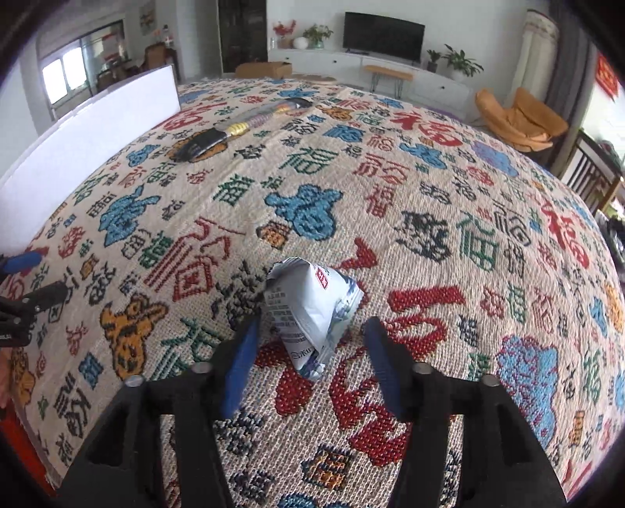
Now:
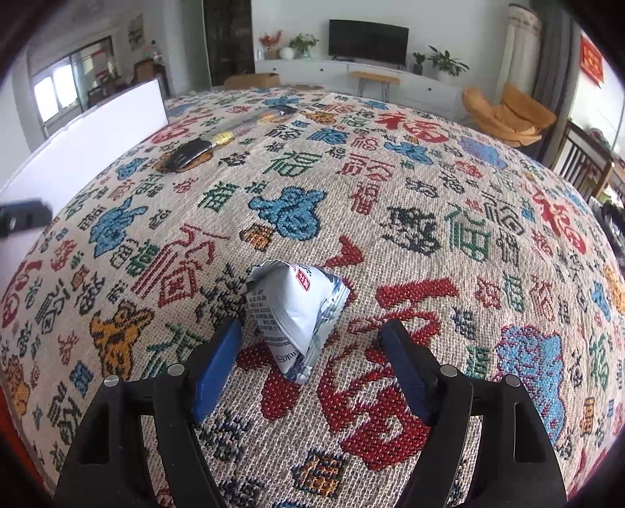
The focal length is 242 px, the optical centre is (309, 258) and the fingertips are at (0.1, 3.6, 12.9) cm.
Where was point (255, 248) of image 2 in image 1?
[272, 246]
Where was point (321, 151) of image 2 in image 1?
[337, 148]
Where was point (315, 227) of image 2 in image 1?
[331, 227]
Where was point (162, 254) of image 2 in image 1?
[176, 246]
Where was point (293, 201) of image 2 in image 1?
[310, 200]
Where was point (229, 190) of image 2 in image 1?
[245, 184]
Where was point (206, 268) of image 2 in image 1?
[221, 263]
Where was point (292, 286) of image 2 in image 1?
[312, 284]
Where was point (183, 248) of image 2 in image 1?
[198, 242]
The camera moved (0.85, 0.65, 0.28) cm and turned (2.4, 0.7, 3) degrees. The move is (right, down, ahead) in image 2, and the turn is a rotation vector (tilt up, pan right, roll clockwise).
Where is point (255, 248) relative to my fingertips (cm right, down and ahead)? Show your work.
Match in image 1: (272, 246)
Lens distortion: small
Corrected for the turn = (272, 246) rotated by (-2.4, -0.7, -3) degrees = (269, 258)
Disparity in x = 269 - 255 = 14 px
Pixels from centre = 269 - 309 = -40 px
Depth = (focal length * move right - pixels from centre * move ahead) / disparity = (242 * 0.85 - (-40) * 0.28) / 14 = (205.7 - (-11.2)) / 14 = 216.9 / 14 = 15.5 cm
Right of the camera = (x - centre x) * depth / focal length = (255 - 309) * 15.5 / 242 = -3.5 cm
Down from the camera = (y - centre y) * depth / focal length = (248 - 258) * 15.5 / 242 = -0.6 cm
From the fingertips = (right, down, depth) - fingertips = (-3.5, -0.6, 15.5) - (0.1, 3.6, 12.9) = (-3.6, -4.2, 2.6) cm
Would closing now pinch that exact spot? no
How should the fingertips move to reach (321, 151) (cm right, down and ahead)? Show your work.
Match in image 1: (337, 148)
Lens distortion: small
Corrected for the turn = (337, 148) rotated by (-2.4, -0.7, -3) degrees = (328, 159)
Disparity in y = 159 - 151 = 8 px, too small to triangulate
Estimated depth: about 23.8 cm
Right of the camera: about 1.3 cm
Down from the camera: about -11.4 cm
From the fingertips = (right, down, depth) - fingertips = (1.3, -11.4, 23.8) - (0.1, 3.6, 12.9) = (1.2, -15.0, 10.9) cm
Would closing now pinch that exact spot? no
